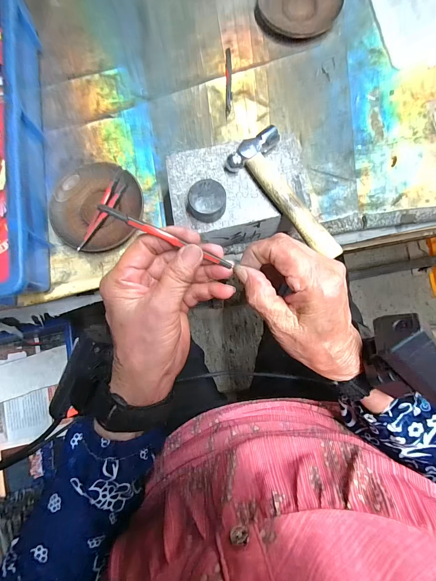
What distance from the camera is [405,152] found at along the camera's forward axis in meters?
0.369

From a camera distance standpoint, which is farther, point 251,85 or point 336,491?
point 251,85

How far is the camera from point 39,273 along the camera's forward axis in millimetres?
316

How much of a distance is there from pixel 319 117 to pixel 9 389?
71.9cm

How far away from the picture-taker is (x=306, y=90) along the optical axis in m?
0.384

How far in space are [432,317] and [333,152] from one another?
791 millimetres

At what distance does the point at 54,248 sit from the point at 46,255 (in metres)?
0.013

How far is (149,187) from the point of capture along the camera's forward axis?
1.187 ft

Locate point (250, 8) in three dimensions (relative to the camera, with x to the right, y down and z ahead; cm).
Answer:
(4.6, -39.8, 40.0)

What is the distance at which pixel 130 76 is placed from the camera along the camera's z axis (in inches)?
15.33

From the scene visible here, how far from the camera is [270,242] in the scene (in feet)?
0.636

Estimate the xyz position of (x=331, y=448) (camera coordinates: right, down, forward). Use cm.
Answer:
(9.2, 12.9, 22.3)

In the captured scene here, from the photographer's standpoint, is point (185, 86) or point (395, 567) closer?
point (395, 567)

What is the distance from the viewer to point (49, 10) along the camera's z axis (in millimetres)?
413

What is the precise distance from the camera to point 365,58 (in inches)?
15.51

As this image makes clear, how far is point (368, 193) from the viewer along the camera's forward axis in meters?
0.360

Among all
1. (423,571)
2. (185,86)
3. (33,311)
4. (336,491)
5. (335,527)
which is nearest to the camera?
(423,571)

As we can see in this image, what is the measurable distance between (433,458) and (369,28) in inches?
20.99

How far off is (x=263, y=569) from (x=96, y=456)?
0.126m

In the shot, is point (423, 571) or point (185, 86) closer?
point (423, 571)

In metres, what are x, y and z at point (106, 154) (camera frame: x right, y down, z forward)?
(-0.148, -0.179, 0.369)

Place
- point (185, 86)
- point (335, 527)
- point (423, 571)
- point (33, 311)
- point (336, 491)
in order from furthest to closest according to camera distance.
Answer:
point (185, 86), point (33, 311), point (336, 491), point (335, 527), point (423, 571)

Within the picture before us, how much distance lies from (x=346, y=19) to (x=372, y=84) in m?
0.105
